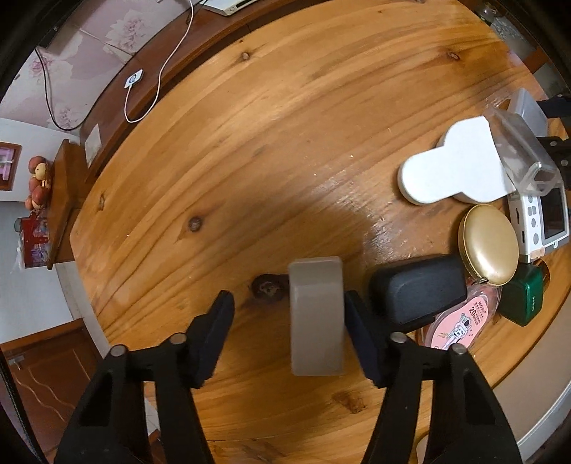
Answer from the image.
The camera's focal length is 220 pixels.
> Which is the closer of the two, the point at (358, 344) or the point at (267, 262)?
the point at (358, 344)
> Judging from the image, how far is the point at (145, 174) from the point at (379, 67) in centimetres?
about 20.5 cm
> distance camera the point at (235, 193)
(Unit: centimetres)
about 13.8 cm
